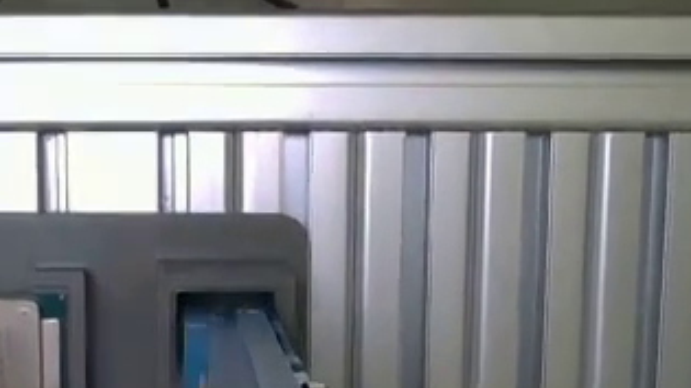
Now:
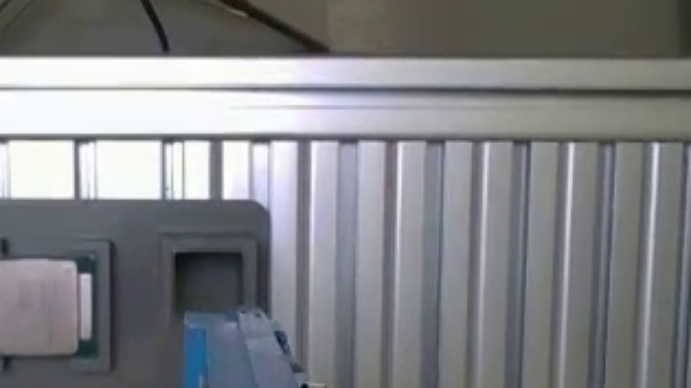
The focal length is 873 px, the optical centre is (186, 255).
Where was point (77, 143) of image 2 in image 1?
[42, 135]
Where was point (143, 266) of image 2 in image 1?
[133, 308]
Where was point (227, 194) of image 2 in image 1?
[247, 205]
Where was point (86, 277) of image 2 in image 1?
[52, 323]
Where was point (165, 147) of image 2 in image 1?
[163, 141]
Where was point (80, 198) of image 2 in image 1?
[44, 211]
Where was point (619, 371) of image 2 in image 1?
out of view
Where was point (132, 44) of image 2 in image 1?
hidden
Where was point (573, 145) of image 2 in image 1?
out of view
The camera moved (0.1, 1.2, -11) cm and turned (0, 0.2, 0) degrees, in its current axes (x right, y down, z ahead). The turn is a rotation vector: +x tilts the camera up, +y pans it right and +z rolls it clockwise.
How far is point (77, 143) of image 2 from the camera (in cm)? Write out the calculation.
Same point in image 1: (42, 135)
Lens distortion: small
Corrected for the turn = (42, 135) rotated by (0, -0.2, 0) degrees = (39, 135)
Shift in x = 39 - 77 = -38 px
Pixels from centre = 39 - 186 = -147 px
Depth = (focal length · move right - pixels from centre · move ahead) / shift = (873 · 0.1 - (-147) · (-11)) / (-38) = (87.3 - 1617) / (-38) = -1529.7 / (-38) = 40.3 cm
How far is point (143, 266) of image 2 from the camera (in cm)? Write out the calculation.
Same point in image 1: (133, 308)
Lens distortion: small
Corrected for the turn = (133, 308) rotated by (0, -0.2, 0) degrees = (130, 308)
Shift in y = 308 - 266 = 42 px
Pixels from centre = 308 - 255 = 53 px
Depth = (focal length · move down - pixels from centre · move ahead) / shift = (873 · 1.2 - 53 · (-11)) / 42 = (1047.6 - (-583)) / 42 = 1630.6 / 42 = 38.8 cm
